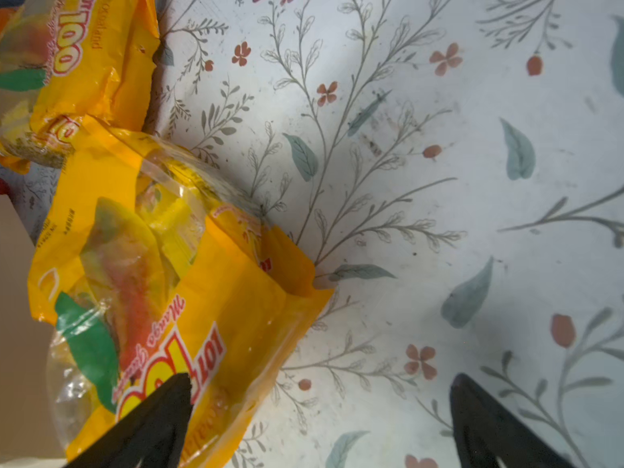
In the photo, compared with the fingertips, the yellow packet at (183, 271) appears higher.
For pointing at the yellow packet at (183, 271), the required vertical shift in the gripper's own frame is up.
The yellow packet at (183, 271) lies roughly 7.2 cm from the fingertips.
